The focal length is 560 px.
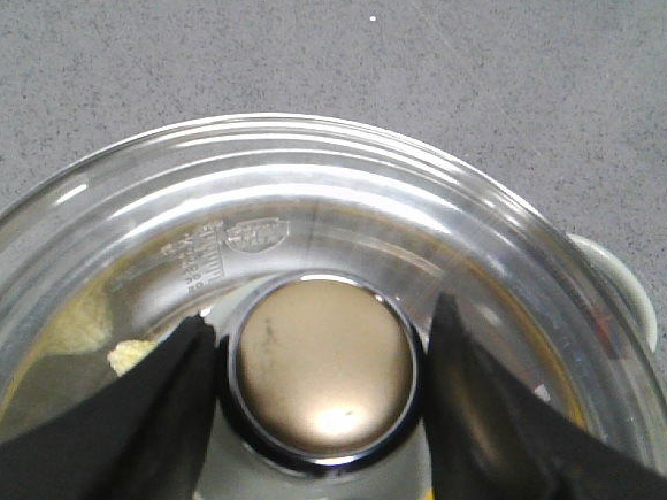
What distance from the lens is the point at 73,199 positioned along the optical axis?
209mm

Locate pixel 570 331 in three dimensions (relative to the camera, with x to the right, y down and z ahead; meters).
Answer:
(0.090, 0.031, 0.216)

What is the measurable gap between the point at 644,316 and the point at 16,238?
24.1 centimetres

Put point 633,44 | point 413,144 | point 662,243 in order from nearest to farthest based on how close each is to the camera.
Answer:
point 413,144 < point 662,243 < point 633,44

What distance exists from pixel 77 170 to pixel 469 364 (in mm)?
168

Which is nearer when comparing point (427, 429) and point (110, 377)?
point (427, 429)

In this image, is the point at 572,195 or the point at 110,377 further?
the point at 572,195

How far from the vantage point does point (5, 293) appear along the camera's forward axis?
0.649 feet

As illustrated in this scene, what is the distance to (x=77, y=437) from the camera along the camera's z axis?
7.3cm

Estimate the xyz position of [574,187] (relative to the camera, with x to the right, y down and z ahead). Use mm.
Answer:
(179, -46, 421)

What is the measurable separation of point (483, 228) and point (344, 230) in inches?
2.31

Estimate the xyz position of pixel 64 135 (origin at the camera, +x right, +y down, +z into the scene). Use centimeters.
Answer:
(-18.9, -8.1, 39.8)

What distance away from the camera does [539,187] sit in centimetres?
41.8

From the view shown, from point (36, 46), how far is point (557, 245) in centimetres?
41.5

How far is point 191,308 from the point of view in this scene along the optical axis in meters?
0.256

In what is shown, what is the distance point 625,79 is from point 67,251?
1.538 ft

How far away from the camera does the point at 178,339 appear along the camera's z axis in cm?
10.2

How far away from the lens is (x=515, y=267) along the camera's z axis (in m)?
0.228

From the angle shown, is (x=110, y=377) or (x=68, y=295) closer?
(x=68, y=295)

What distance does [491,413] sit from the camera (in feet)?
0.291

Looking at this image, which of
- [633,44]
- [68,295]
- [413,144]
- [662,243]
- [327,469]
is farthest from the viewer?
[633,44]

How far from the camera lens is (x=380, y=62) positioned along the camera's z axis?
46.8cm

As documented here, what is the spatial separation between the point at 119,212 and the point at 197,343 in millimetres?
131
